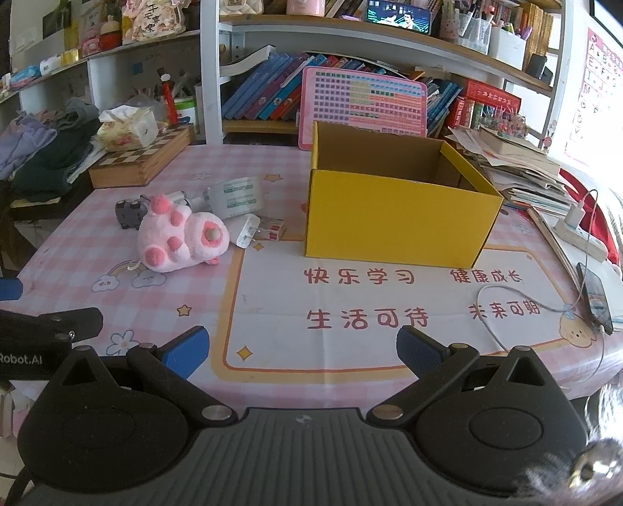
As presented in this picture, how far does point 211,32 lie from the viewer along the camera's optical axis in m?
0.487

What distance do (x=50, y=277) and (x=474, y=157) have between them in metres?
0.883

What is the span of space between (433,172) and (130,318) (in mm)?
532

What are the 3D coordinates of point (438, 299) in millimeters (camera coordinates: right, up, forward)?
(167, -49, 323)

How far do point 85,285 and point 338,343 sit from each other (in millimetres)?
323

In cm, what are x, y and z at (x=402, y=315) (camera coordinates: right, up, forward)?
(11.1, -6.2, 30.3)

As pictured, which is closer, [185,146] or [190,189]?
[190,189]

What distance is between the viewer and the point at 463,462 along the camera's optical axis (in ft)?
0.121

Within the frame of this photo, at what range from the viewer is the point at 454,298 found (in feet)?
1.064

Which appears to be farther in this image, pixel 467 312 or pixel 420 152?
pixel 420 152

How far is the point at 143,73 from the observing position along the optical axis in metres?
0.769

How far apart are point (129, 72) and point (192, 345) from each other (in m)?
1.111

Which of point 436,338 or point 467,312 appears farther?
point 467,312

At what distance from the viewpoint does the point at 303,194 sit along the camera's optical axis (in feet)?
1.617

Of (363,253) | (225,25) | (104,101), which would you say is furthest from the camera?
(104,101)

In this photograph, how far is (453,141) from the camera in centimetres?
67.9

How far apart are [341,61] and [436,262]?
0.569 metres

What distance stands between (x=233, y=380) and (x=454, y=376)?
212mm

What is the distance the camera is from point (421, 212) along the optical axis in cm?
31.2

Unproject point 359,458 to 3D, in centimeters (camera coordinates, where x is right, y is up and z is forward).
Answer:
(1.1, -3.6, 4.3)

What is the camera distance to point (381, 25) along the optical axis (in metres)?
0.486

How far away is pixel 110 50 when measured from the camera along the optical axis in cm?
52.5

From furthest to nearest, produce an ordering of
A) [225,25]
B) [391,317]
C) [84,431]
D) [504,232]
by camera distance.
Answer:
[225,25], [504,232], [391,317], [84,431]
